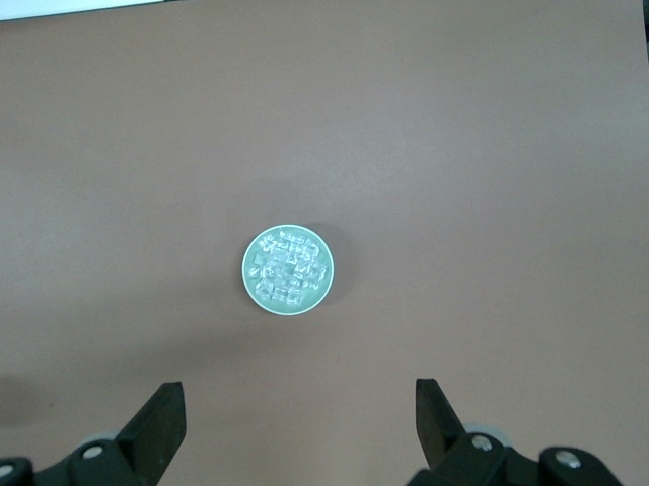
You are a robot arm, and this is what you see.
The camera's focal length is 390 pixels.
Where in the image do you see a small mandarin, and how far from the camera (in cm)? I don't see the small mandarin anywhere in the frame.
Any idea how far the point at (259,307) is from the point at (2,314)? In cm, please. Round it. 40 cm
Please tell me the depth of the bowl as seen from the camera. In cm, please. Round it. 60 cm
